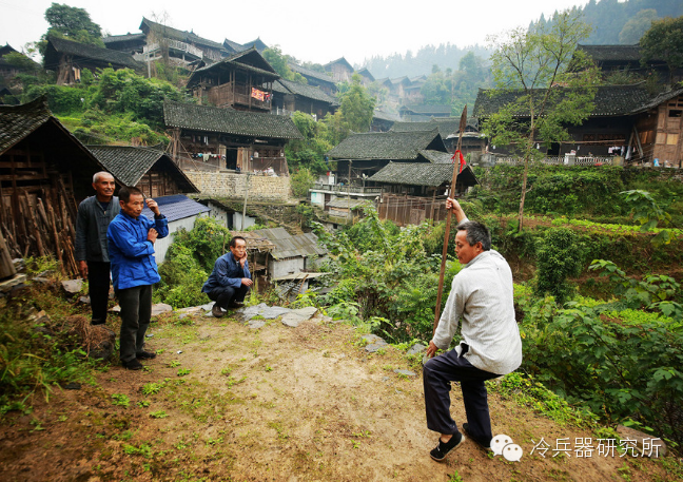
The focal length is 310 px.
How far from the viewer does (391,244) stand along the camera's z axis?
348 inches

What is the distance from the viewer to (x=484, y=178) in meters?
21.8

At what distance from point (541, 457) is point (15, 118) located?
384 inches

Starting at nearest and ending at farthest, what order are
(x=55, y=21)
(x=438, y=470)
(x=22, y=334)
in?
(x=438, y=470) → (x=22, y=334) → (x=55, y=21)

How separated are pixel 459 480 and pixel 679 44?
37.9 m

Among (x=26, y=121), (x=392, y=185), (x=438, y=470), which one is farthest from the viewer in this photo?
(x=392, y=185)

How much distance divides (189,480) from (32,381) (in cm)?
174

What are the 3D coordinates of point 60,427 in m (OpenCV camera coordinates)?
(-2.18, 1.45, 2.41)

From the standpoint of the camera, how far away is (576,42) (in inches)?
562

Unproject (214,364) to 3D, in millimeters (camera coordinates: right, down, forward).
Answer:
(-1625, 1578, 3973)

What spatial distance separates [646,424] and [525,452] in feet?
6.13

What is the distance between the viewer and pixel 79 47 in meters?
28.1

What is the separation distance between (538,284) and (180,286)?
43.5ft

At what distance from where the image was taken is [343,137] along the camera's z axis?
35.1 meters

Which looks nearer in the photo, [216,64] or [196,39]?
[216,64]

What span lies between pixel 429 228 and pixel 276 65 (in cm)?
3229

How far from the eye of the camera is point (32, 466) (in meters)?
2.04

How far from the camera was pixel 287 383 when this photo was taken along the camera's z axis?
3.63 meters

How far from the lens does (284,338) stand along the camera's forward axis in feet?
16.1

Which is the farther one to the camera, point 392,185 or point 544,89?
point 392,185

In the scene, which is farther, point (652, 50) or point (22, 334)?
point (652, 50)

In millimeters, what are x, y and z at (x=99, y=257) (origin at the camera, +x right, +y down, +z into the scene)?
(-3333, 232, 4277)

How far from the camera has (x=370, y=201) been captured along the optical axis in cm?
2291
